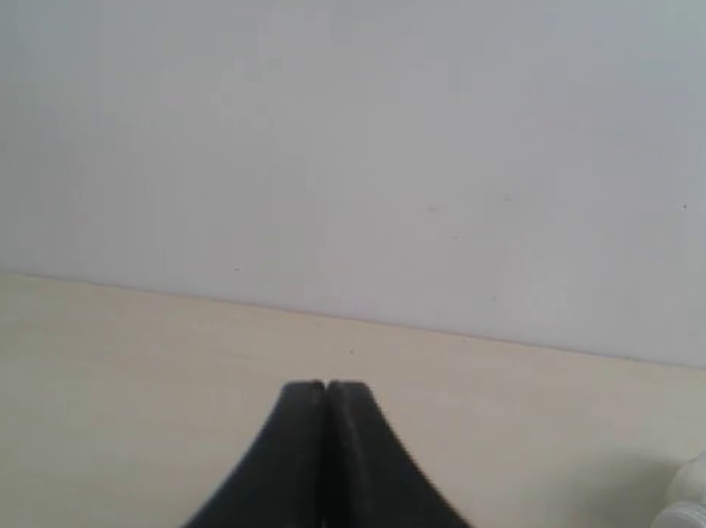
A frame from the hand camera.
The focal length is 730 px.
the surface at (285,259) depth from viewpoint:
27.8 inches
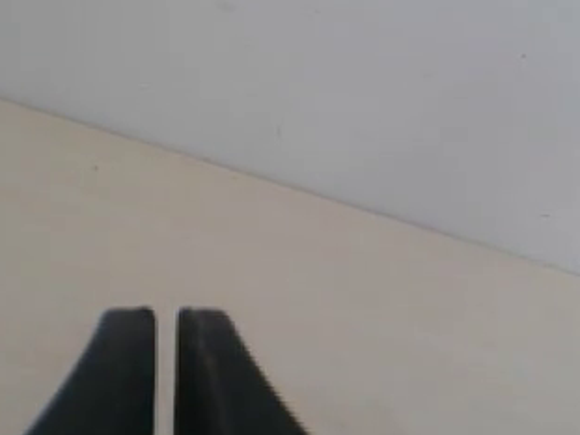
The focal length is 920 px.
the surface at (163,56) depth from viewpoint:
26.9 inches
